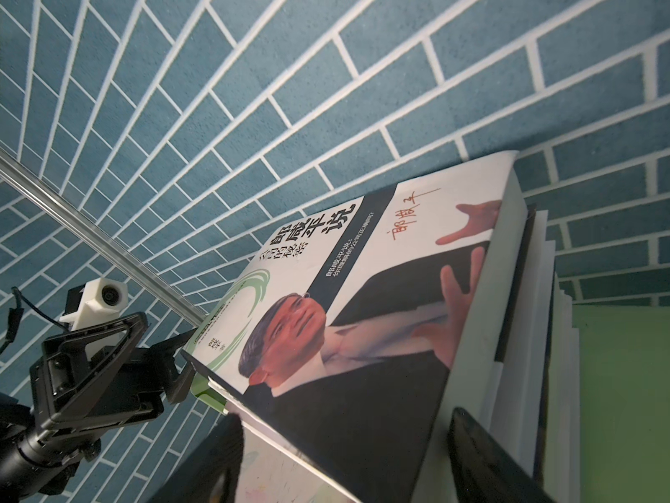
Input: Sideways move to line up with the top book, please. In cm, please. Answer in JSON. Positive means right.
Output: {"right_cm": 0.5}
Input: Report the depth value at the top book. In cm, please. Answer in JSON.
Output: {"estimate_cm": 14.8}
